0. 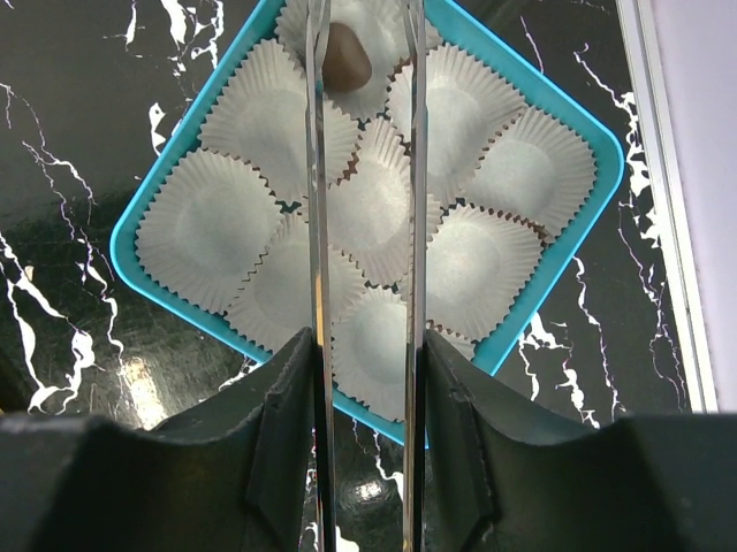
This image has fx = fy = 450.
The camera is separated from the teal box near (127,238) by 8 inches.
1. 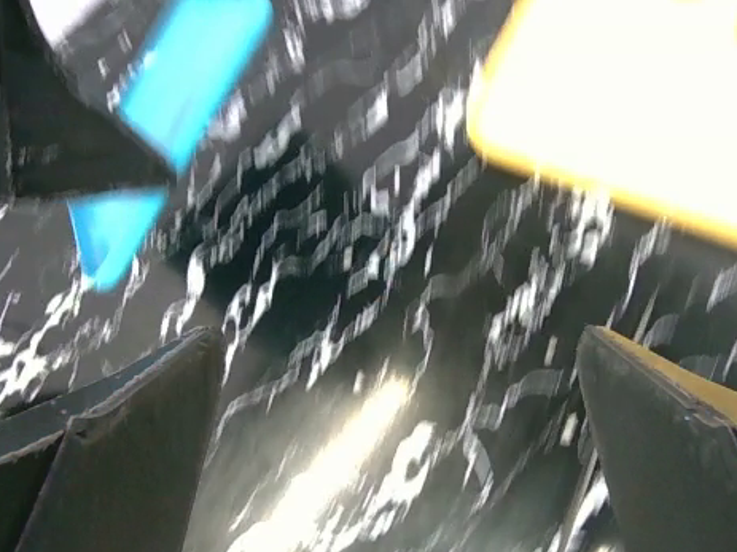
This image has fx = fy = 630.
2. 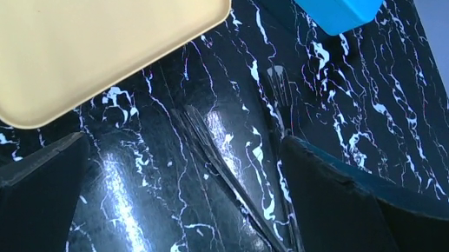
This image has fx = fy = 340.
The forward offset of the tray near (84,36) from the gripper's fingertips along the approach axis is 8 inches.
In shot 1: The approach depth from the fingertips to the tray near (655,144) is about 10 inches.
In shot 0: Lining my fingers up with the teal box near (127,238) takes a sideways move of 4 inches to the left.
